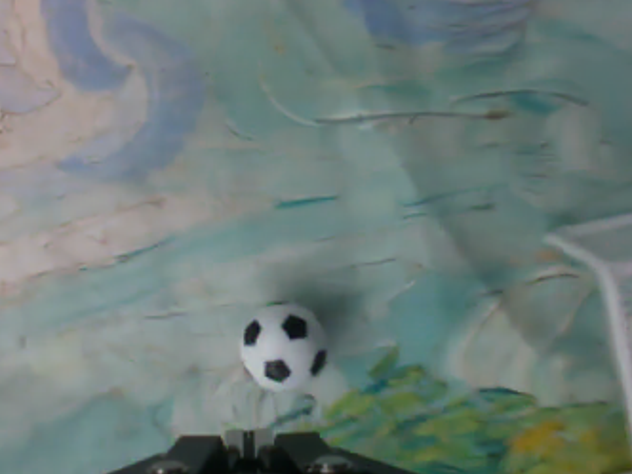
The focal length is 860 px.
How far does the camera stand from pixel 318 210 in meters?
0.352

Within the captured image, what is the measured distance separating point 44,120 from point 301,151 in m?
0.104

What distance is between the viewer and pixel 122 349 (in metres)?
0.356

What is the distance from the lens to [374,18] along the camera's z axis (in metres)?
0.340

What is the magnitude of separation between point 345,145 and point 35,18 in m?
0.133

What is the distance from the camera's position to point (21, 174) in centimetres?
34.0

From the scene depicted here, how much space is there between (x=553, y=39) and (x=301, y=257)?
0.436 feet

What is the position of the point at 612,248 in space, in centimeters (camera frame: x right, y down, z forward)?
(11.4, 0.4, 34.2)

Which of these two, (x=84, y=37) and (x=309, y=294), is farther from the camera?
(x=309, y=294)

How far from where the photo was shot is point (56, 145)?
339mm

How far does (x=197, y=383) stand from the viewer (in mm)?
361

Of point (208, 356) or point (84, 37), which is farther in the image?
point (208, 356)

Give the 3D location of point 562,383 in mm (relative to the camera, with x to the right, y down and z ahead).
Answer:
(103, 61, 372)

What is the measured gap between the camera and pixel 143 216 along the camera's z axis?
347 millimetres

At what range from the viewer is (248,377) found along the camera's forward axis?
362 millimetres

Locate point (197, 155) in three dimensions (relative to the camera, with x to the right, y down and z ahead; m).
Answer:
(-0.048, -0.033, 0.344)

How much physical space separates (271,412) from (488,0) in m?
0.190

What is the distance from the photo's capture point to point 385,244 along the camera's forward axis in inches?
14.03

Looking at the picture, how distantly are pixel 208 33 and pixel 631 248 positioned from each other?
0.184 m

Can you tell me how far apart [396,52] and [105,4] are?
4.59 inches
